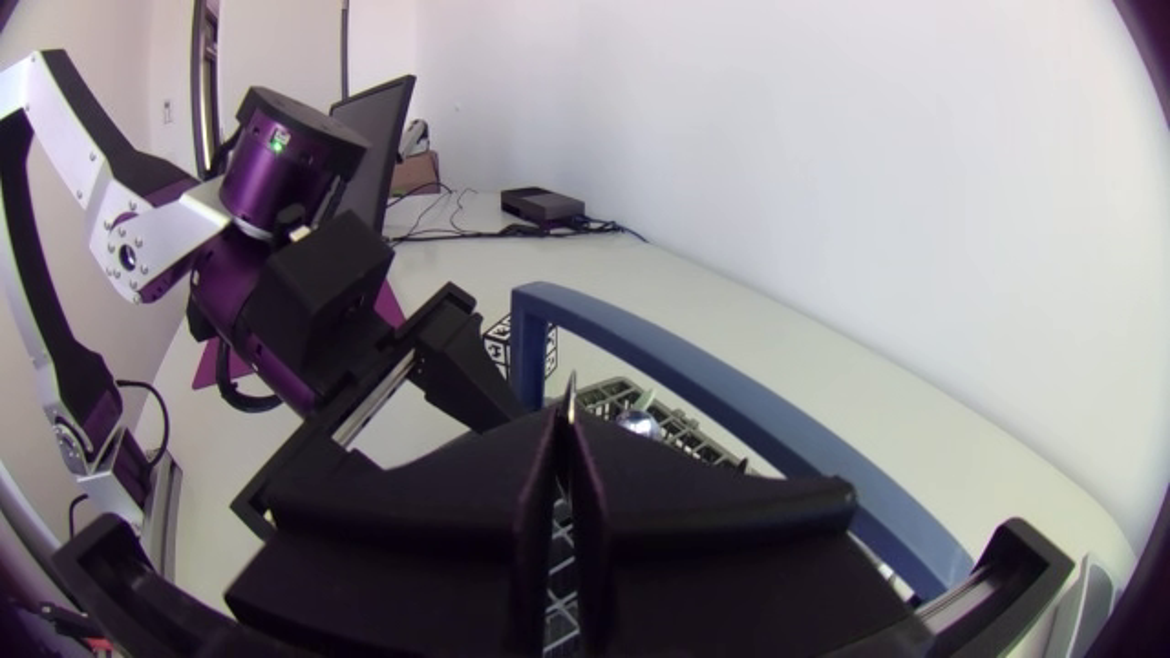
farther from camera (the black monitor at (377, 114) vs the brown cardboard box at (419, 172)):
The brown cardboard box.
